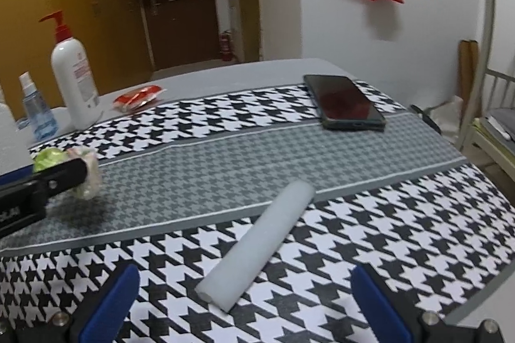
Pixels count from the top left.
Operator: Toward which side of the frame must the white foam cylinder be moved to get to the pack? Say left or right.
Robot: left
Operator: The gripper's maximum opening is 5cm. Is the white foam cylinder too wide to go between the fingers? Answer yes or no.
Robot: no
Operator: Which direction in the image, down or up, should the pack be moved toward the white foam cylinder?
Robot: down
